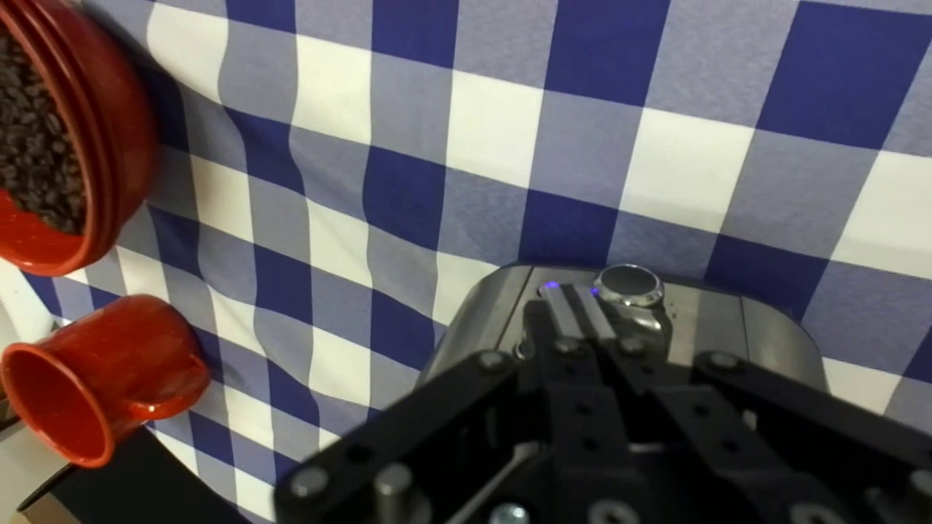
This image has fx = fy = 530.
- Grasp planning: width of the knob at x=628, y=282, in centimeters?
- 2.5 cm
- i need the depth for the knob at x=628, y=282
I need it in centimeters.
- 20.1 cm
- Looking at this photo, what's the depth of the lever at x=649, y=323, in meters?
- 0.193 m
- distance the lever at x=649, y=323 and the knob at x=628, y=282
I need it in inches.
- 0.7 in
